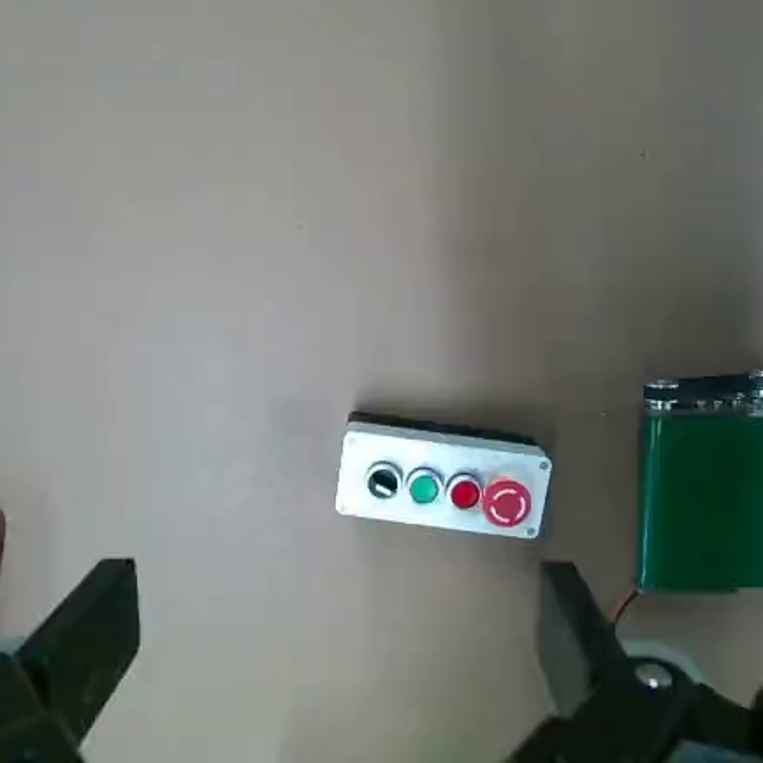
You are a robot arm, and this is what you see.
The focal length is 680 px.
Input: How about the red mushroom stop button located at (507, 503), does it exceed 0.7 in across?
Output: yes
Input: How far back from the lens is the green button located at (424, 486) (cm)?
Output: 54.7 cm
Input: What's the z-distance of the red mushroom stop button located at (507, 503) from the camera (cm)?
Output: 54.0 cm
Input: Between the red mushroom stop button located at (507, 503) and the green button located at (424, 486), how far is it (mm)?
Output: 67 mm
